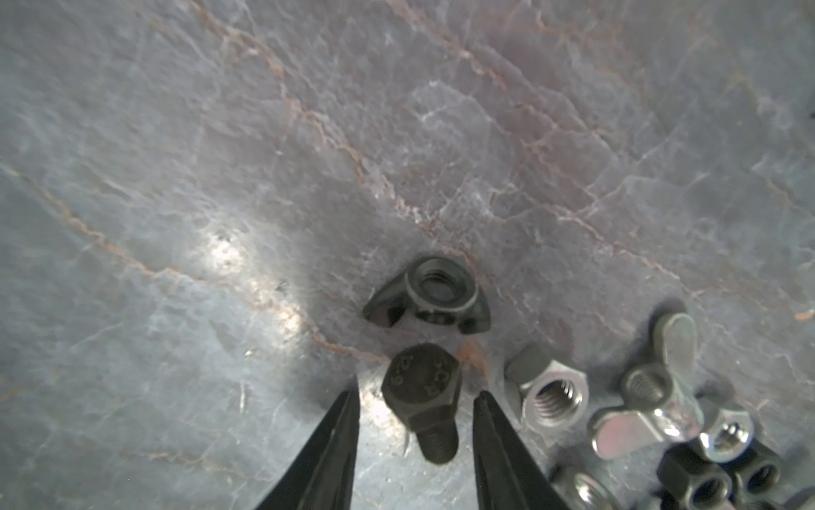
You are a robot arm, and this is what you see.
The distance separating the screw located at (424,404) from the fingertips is 19 mm.
